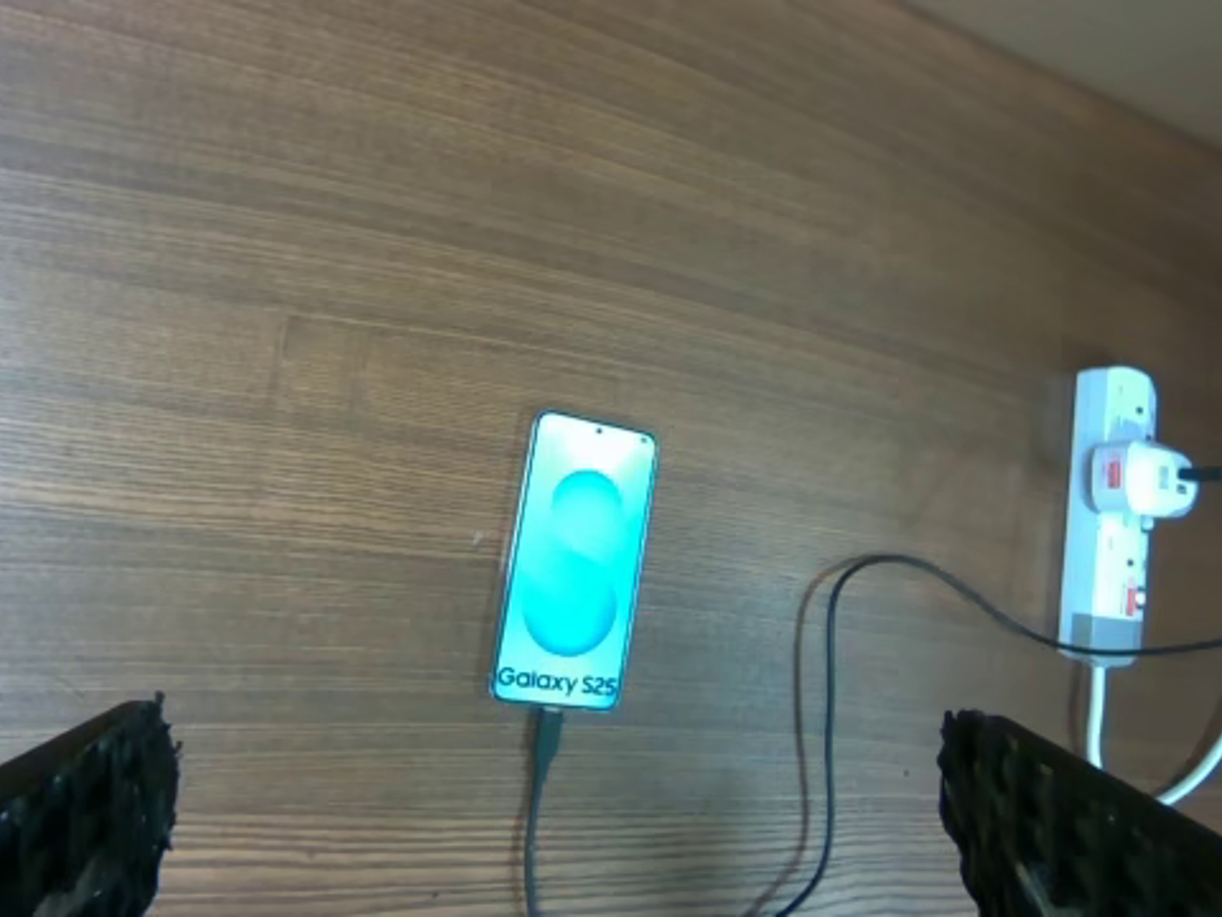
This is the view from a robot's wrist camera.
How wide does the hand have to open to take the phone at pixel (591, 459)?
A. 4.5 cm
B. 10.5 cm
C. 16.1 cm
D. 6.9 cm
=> D. 6.9 cm
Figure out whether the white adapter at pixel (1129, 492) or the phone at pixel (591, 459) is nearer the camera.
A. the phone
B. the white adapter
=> A. the phone
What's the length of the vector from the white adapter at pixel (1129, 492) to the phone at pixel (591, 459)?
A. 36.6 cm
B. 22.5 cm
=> A. 36.6 cm
